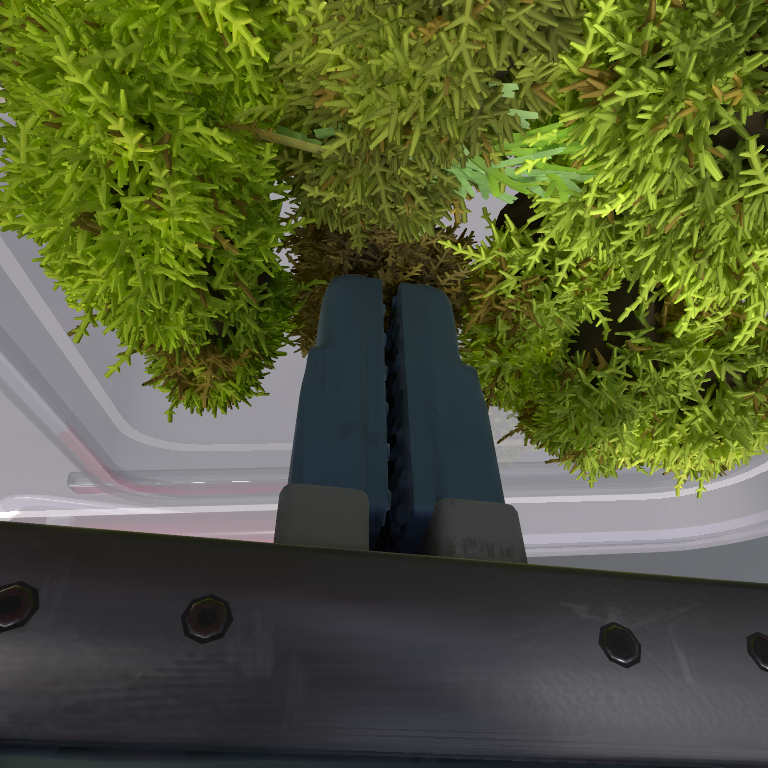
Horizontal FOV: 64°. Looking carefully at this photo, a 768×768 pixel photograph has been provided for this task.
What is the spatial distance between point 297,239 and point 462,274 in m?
0.04

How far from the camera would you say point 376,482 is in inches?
3.29

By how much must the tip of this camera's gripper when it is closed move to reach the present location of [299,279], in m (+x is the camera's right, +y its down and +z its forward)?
(-0.016, -0.016, 0.002)

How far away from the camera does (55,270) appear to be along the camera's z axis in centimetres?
7.8

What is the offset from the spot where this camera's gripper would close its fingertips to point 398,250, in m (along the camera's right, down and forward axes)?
(0.005, -0.019, -0.012)

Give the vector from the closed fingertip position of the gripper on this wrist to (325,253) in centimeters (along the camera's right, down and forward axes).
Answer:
(-1.0, -1.9, -0.8)

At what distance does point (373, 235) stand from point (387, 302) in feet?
0.05

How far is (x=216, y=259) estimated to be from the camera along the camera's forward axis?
9.5cm

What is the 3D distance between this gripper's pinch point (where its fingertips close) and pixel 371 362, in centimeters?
3.1

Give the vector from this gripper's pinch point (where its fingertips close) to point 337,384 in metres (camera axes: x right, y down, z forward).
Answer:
(-0.005, 0.007, -0.037)

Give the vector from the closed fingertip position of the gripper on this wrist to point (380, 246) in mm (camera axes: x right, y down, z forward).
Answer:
(1, -20, -10)

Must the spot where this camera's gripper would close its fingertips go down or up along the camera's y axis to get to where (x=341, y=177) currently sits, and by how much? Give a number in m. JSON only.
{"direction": "up", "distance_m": 0.021}

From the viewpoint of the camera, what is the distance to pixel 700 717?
0.203ft

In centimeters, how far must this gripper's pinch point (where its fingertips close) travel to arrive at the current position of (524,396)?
3.5

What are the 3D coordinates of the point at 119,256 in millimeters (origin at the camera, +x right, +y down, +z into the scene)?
(-32, -16, 75)

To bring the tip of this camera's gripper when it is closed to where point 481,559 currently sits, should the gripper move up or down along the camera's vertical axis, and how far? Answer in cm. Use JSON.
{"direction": "down", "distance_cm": 2.9}

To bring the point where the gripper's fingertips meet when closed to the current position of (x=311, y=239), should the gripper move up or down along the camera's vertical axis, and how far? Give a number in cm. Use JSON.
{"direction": "up", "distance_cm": 2.2}

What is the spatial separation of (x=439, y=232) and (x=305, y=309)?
0.109 feet

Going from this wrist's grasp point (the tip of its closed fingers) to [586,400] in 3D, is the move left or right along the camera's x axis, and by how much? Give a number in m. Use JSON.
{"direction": "right", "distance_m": 0.038}

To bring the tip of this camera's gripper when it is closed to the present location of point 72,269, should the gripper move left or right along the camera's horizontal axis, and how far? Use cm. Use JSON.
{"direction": "left", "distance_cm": 4.0}
